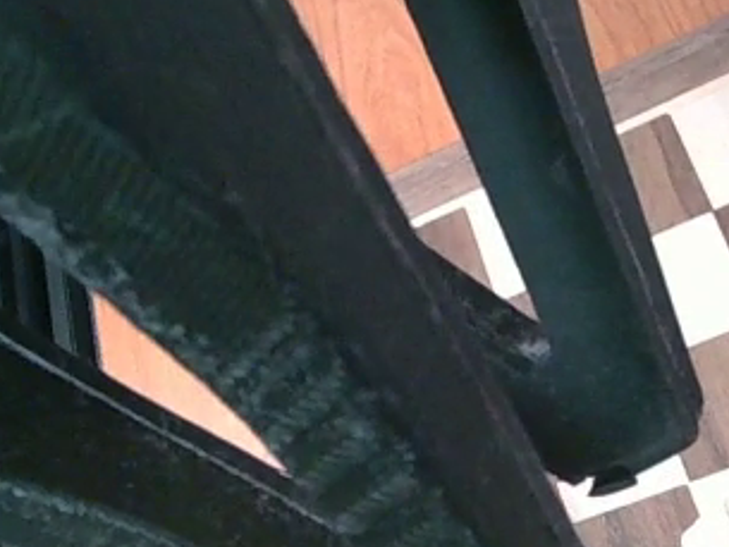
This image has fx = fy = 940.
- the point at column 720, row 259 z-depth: 22 cm.
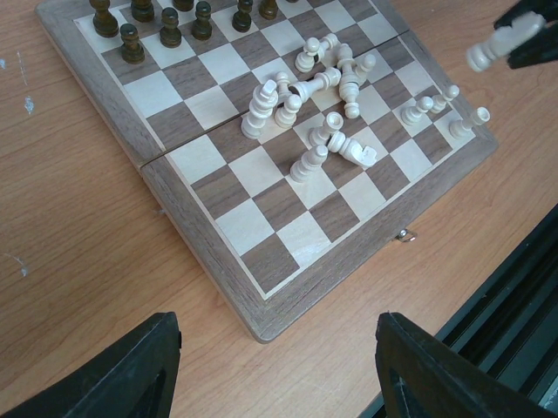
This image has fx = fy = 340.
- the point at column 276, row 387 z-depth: 24 cm.
